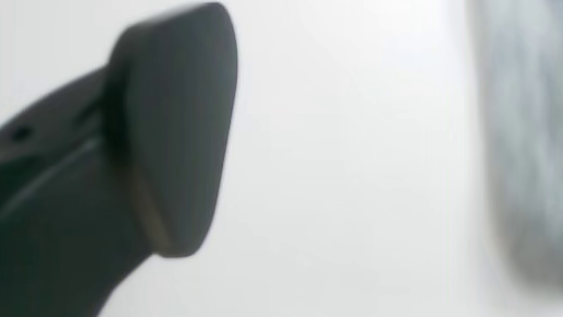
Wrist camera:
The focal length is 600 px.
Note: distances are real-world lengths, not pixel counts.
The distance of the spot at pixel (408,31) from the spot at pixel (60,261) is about 18.0 cm.
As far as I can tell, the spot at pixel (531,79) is 21.3 cm from the camera.
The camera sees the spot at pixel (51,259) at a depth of 8.0 cm.
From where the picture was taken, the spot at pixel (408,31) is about 23.2 cm away.
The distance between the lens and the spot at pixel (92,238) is 8.5 cm.
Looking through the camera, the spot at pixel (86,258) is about 8.5 cm away.
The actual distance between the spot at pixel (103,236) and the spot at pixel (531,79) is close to 17.7 cm.
